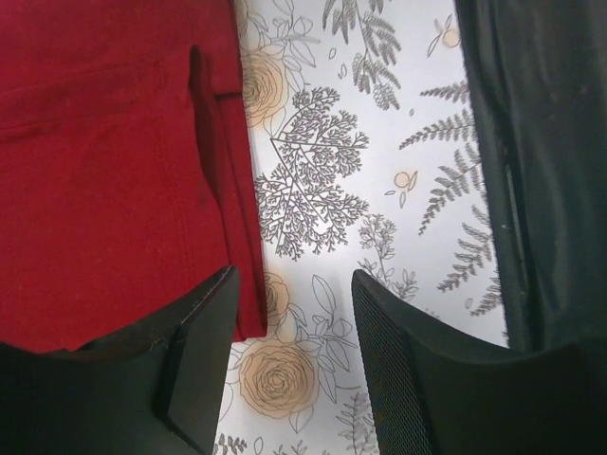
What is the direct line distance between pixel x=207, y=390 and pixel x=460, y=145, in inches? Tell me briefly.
The direct distance between pixel x=207, y=390 and pixel x=460, y=145 works out to 6.1 in.
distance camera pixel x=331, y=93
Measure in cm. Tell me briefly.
Along the camera's viewing axis, pixel x=331, y=93 is 18.4 cm out.
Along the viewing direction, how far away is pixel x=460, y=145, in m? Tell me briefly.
In camera coordinates, pixel x=460, y=145 has a depth of 0.179 m.
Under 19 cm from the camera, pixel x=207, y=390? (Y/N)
Y.
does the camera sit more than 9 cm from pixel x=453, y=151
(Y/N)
Y.
